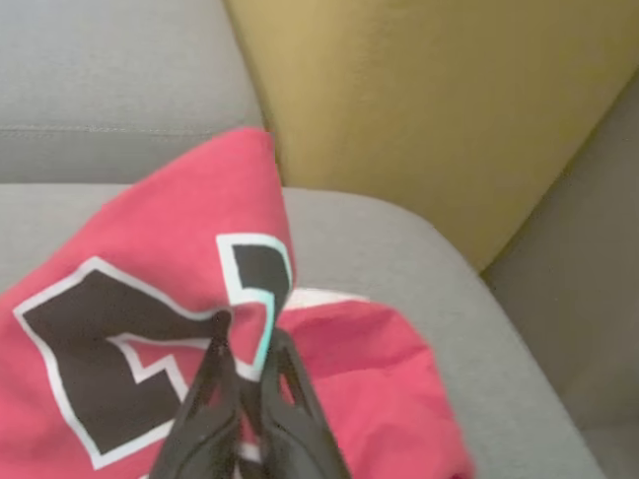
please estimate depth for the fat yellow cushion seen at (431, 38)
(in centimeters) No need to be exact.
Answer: 43 cm from the camera.
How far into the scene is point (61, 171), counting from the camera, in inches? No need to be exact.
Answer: Its depth is about 17 in.
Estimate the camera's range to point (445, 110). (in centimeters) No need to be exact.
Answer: I'd estimate 48 cm.
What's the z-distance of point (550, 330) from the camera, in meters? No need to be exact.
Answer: About 0.65 m from the camera.
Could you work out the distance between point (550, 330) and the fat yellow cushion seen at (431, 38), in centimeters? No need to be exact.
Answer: Best guess: 40 cm.
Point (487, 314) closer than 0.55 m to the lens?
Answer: yep
